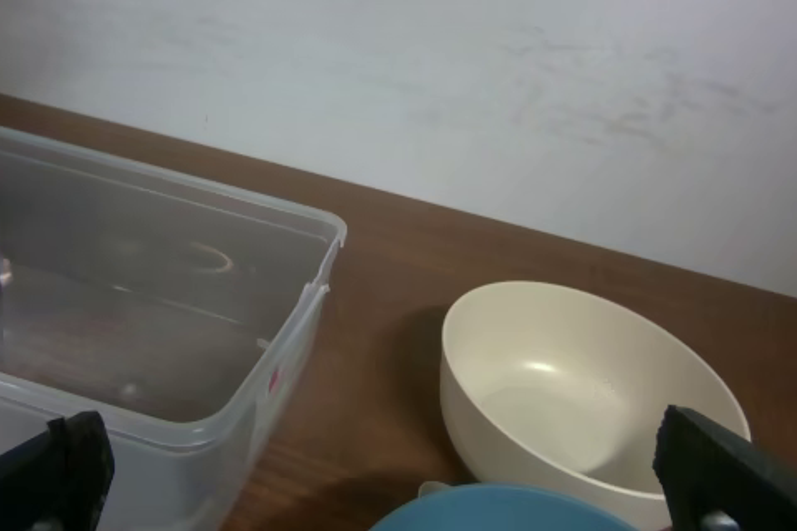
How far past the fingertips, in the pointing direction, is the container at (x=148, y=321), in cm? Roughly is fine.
approximately 24 centimeters

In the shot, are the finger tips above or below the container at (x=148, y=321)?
below

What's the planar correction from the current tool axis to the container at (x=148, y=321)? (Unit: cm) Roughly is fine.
left: 15 centimeters, then down: 13 centimeters

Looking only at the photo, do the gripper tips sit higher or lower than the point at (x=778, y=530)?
higher

